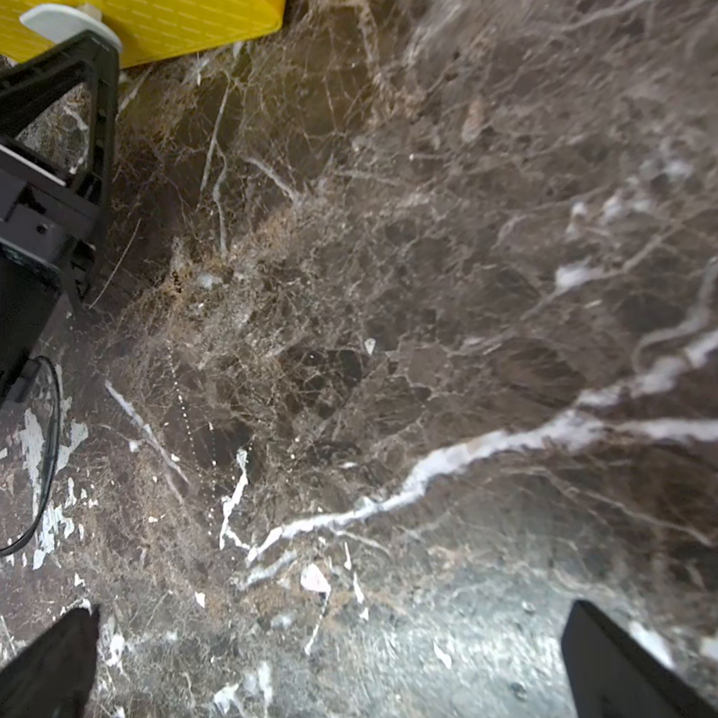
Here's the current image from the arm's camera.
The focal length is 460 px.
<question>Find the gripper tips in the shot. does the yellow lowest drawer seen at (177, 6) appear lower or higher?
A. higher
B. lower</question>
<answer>A.</answer>
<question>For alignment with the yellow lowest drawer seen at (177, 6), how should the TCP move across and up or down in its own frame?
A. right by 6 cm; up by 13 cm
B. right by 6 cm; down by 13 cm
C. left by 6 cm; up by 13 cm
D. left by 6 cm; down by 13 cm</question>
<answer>C.</answer>
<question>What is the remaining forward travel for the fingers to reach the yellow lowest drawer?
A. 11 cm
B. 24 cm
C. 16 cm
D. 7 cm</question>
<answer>C.</answer>
